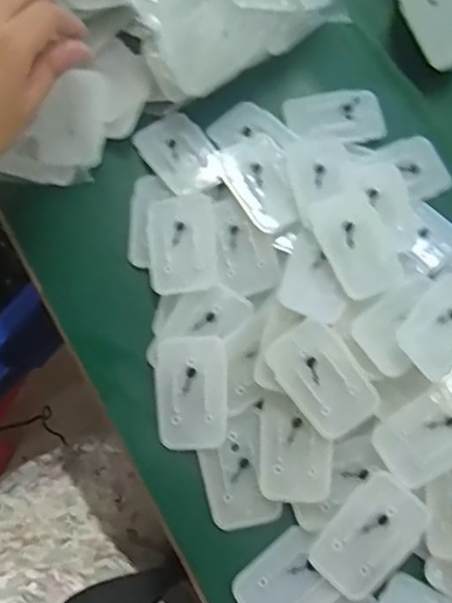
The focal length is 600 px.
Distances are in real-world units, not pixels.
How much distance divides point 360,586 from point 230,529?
0.08m

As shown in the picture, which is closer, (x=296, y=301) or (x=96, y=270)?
(x=296, y=301)

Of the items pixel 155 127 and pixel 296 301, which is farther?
pixel 155 127

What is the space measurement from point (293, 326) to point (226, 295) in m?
0.05

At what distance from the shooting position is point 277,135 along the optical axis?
16.40 inches

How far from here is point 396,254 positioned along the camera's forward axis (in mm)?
388

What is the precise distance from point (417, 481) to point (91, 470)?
0.919 feet

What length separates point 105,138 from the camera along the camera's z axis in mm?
428

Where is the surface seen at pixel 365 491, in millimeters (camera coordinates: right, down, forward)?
(82, 111, 345)

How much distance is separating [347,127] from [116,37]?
0.18m

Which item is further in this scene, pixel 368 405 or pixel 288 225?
pixel 288 225

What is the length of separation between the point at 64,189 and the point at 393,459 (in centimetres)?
28.4

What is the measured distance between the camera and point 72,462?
0.52 meters

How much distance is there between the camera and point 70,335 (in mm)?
403

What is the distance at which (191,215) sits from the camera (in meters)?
0.41

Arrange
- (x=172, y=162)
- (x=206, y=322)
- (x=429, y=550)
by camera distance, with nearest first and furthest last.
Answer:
(x=429, y=550) < (x=206, y=322) < (x=172, y=162)

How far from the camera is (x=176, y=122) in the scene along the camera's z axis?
433 mm

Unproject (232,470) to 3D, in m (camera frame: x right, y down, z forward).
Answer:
(0.004, 0.105, 0.367)

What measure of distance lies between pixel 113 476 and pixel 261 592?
0.632 feet

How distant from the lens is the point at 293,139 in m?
0.41

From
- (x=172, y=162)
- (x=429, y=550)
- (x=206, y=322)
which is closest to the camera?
(x=429, y=550)

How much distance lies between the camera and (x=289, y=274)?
37.9 cm

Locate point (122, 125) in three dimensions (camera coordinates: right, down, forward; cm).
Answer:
(-7.3, -12.3, 42.9)
